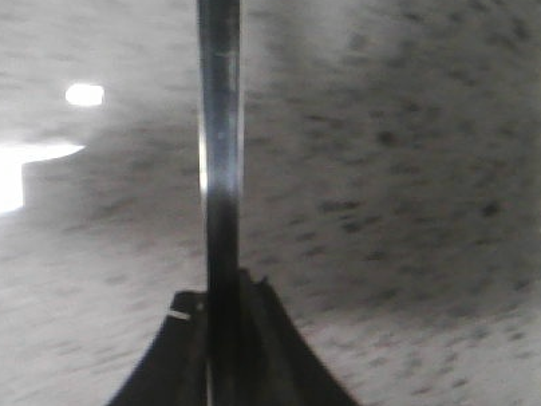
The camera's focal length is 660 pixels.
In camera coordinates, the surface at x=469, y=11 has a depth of 13.4 cm.
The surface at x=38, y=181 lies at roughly 13.9 cm from the camera.
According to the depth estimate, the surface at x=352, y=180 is 14.4 cm from the camera.
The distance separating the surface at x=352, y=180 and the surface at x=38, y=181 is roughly 6.8 cm.
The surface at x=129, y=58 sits 13.2 cm from the camera.
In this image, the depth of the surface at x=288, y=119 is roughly 13.8 cm.
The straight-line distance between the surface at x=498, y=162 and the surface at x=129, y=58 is 8.1 cm.
